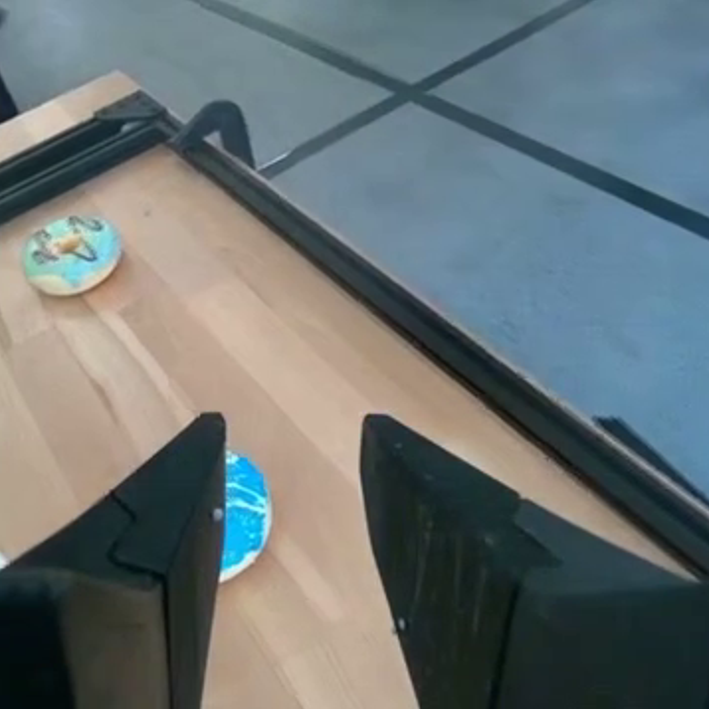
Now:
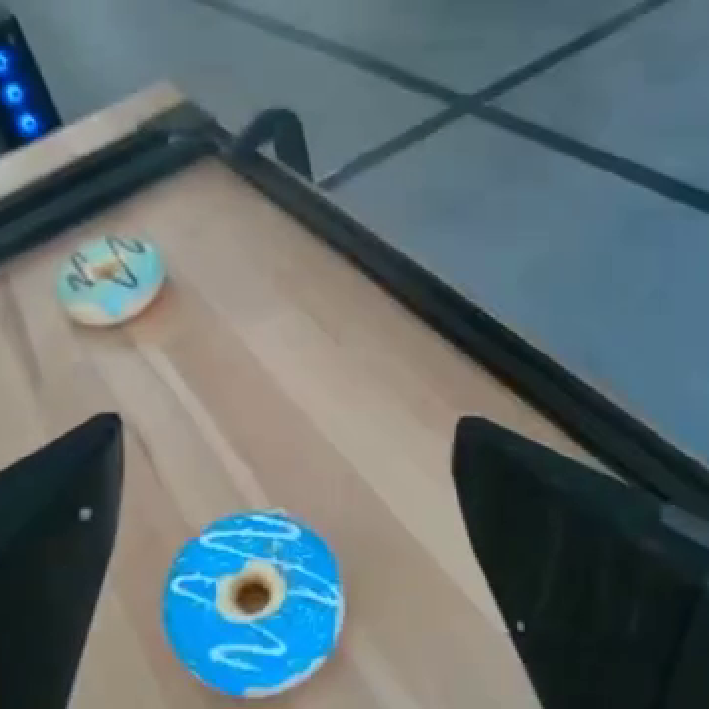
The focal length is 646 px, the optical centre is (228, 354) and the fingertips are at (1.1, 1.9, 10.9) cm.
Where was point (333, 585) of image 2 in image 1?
[262, 497]
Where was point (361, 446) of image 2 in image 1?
[291, 395]
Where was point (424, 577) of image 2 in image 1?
[338, 492]
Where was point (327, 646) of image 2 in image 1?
[258, 544]
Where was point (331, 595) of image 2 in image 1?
[260, 505]
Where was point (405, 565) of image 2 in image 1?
[322, 484]
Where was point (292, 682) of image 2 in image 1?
[232, 570]
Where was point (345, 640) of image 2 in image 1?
[272, 540]
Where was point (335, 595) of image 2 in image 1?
[264, 505]
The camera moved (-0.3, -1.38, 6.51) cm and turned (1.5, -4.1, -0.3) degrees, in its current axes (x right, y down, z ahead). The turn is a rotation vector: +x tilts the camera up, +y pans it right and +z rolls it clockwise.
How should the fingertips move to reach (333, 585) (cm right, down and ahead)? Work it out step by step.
In image 1: (262, 497)
Lens distortion: small
Without the rotation = (262, 497) rotated by (-1.5, 4.1, 0.3) degrees = (308, 516)
Parallax in y = 516 − 585 = -69 px
Pixels from centre = 516 − 354 = 162 px
Depth = (focal length × move down − pixels from centre × move ahead) ÷ parallax = (646 × (-1.38) − 162 × 6.51) ÷ (-69) = (-891.48 − 1054.62) ÷ (-69) = -1946.1 ÷ (-69) = 28.2 cm
Right of the camera = (x − centre x) × depth ÷ focal length = (333 − 228) × 28.2 ÷ 646 = 4.6 cm
Down from the camera = (y − centre y) × depth ÷ focal length = (585 − 354) × 28.2 ÷ 646 = 10.1 cm
From the fingertips = (right, down, depth) − fingertips = (4.6, 10.1, 28.2) − (1.1, 1.9, 10.9) = (3.5, 8.2, 17.3) cm
Between the fingers? no
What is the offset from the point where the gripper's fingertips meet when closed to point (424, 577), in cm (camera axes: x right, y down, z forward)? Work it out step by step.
In image 1: (338, 492)
Lens distortion: small
Without the rotation = (338, 492) rotated by (-1.5, 4.1, 0.3) degrees = (386, 513)
Parallax in y = 513 − 577 = -64 px
Pixels from centre = 513 − 354 = 159 px
Depth = (focal length × move down − pixels from centre × move ahead) ÷ parallax = (646 × (-1.38) − 159 × 6.51) ÷ (-64) = (-891.48 − 1035.09) ÷ (-64) = -1926.57 ÷ (-64) = 30.1 cm
Right of the camera = (x − centre x) × depth ÷ focal length = (424 − 228) × 30.1 ÷ 646 = 9.1 cm
Down from the camera = (y − centre y) × depth ÷ focal length = (577 − 354) × 30.1 ÷ 646 = 10.4 cm
From the fingertips = (right, down, depth) − fingertips = (9.1, 10.4, 30.1) − (1.1, 1.9, 10.9) = (8.0, 8.5, 19.2) cm
Between the fingers? no
